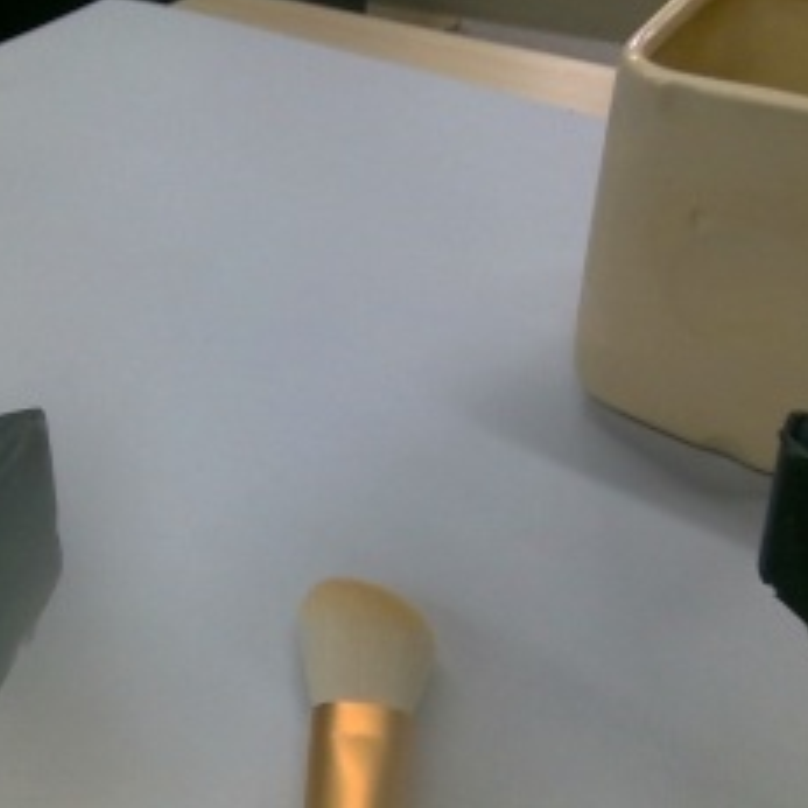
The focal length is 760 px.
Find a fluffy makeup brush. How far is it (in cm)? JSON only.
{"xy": [362, 631], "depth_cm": 17.5}
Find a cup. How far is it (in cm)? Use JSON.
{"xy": [799, 211], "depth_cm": 16.0}
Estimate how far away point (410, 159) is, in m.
0.363
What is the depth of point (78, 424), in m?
0.260
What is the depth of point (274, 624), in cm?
20.1
